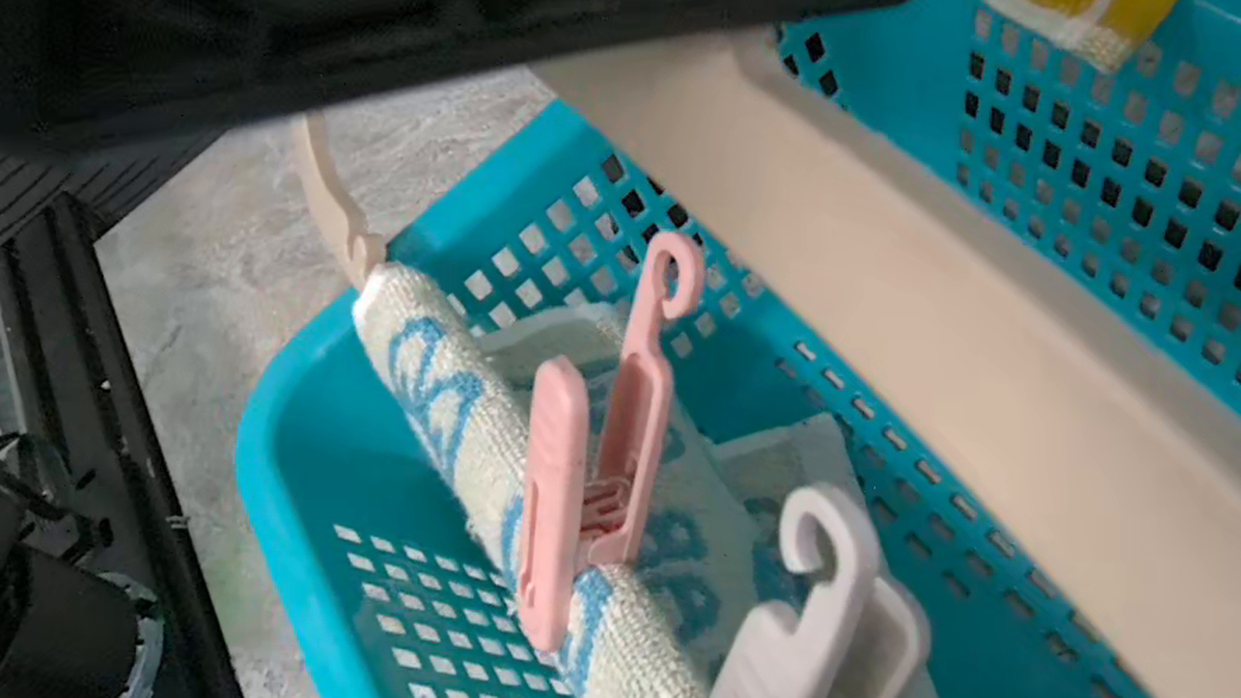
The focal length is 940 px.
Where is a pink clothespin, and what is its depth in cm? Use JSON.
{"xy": [588, 503], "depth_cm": 15.8}
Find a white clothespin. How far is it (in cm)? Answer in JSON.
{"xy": [821, 667], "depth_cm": 11.0}
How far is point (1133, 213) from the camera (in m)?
0.266
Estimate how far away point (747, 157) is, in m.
0.098
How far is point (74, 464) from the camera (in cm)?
45.4
